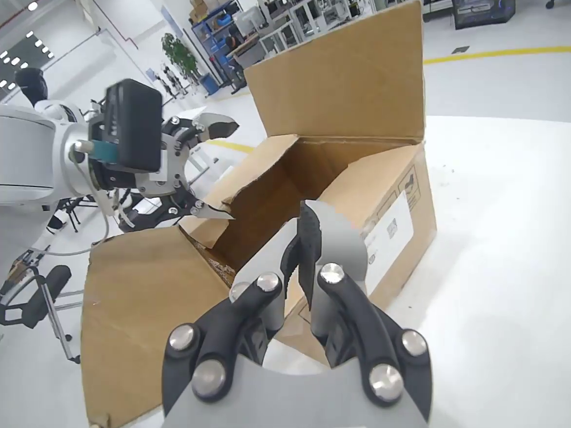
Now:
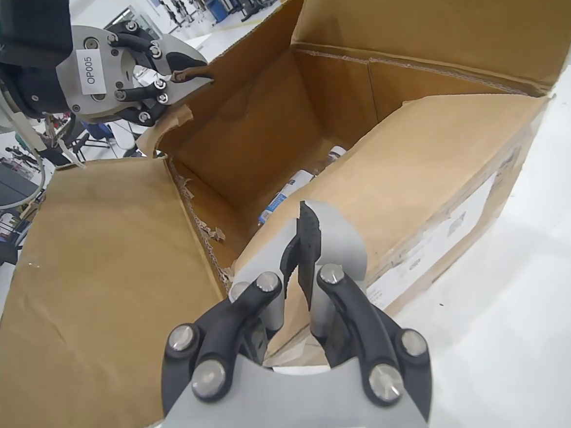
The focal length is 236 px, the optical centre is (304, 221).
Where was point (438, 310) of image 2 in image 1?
[408, 311]
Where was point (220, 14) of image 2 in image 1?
[212, 88]
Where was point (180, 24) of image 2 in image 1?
[175, 96]
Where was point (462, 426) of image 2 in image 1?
[438, 402]
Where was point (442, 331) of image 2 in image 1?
[413, 327]
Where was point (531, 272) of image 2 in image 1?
[473, 272]
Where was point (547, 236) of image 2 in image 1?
[482, 245]
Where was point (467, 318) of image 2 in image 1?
[430, 314]
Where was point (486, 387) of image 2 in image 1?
[452, 366]
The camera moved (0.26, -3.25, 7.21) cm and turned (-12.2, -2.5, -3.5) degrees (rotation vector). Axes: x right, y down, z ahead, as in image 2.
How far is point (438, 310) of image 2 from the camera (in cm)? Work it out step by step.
Same point in image 1: (408, 311)
Lens distortion: small
Corrected for the turn = (408, 311) rotated by (12.2, 2.5, 3.5) degrees = (410, 264)
Disparity in y = 264 − 310 = -46 px
Pixels from centre = 264 − 221 = 43 px
Depth = (focal length × move down − pixels from centre × move ahead) ÷ disparity = (236 × (-3.25) − 43 × 7.21) ÷ (-46) = (-767 − 310.03) ÷ (-46) = -1077.03 ÷ (-46) = 23.4 cm
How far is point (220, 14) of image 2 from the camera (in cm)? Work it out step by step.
Same point in image 1: (212, 88)
Lens distortion: too large to triangulate
Estimated depth ≈ 489.2 cm
